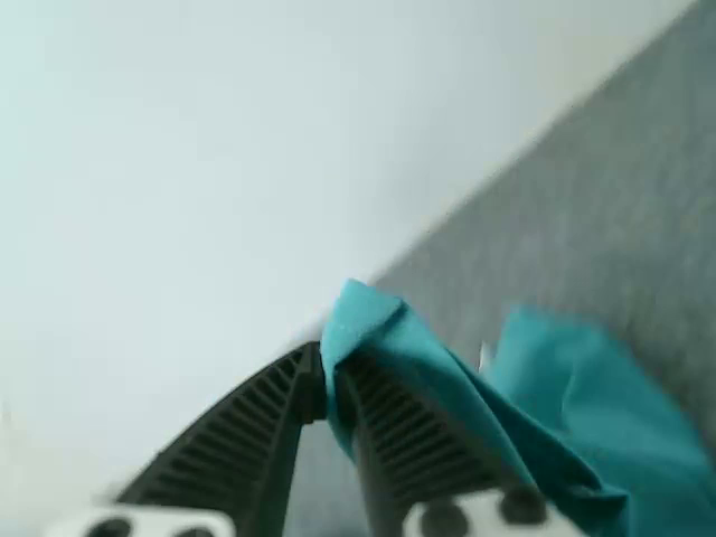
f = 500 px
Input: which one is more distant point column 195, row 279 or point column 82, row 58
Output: point column 195, row 279
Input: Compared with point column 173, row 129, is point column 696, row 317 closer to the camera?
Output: yes
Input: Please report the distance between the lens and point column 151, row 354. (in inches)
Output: approx. 22.2 inches
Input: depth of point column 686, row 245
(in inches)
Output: approx. 16.1 inches
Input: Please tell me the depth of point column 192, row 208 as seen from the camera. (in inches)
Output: approx. 20.0 inches
